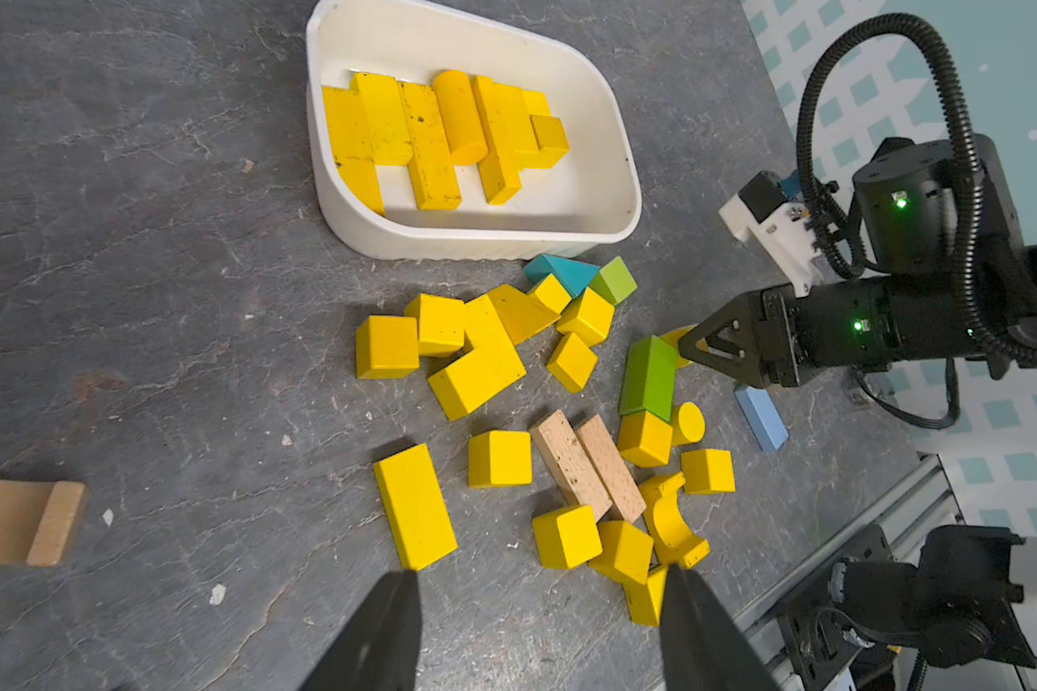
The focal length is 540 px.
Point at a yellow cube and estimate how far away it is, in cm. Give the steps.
Position in the image: (386, 335)
Edges: (356, 347), (417, 347)
Span in the image = 417 - 356 = 61 px
Actual span ≈ 3.5 cm
Distance = focal length · actual span / span in the image = 540 · 3.5 / 61 = 31.0 cm
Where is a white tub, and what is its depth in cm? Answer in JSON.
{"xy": [380, 31], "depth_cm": 36.6}
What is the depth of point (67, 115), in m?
0.287
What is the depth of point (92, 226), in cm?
27.8
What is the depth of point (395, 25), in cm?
36.5
